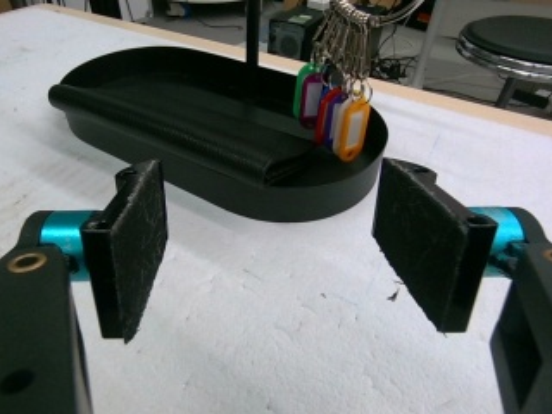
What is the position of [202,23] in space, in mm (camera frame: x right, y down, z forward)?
(-516, -1290, 2583)

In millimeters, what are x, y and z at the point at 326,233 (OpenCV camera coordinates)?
(32, 17, 242)

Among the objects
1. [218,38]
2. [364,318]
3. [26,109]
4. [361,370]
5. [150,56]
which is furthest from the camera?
[218,38]

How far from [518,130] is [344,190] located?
0.699 ft

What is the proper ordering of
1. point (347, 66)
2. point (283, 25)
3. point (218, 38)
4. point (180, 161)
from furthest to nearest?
point (218, 38), point (283, 25), point (347, 66), point (180, 161)

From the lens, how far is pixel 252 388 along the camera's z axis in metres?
0.167

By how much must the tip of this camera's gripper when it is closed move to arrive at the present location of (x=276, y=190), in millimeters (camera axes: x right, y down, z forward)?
(2, -16, 115)

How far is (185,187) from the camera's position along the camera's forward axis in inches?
10.26

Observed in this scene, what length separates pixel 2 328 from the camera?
5.2cm

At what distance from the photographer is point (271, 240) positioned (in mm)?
234

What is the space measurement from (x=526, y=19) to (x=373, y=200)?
1034 millimetres

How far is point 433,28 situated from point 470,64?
25.03 inches

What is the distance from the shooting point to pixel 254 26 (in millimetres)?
317

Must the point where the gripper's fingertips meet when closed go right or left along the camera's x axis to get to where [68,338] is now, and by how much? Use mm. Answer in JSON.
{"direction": "left", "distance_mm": 28}

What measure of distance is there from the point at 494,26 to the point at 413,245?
3.598 ft

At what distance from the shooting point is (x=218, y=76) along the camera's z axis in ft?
1.250

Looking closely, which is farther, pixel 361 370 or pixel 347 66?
pixel 347 66

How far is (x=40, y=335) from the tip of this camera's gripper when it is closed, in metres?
0.070

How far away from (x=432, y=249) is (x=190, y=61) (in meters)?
0.365

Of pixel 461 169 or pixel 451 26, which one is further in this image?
pixel 451 26

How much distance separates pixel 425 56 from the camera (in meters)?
1.664

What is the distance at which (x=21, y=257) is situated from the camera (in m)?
0.067

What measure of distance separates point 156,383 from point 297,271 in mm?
95

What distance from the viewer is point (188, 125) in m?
0.236

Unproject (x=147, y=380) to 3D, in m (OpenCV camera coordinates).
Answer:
(-0.058, 0.079, 0.165)

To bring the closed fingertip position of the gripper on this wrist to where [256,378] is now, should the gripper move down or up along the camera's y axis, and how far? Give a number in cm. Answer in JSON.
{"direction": "down", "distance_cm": 7.2}
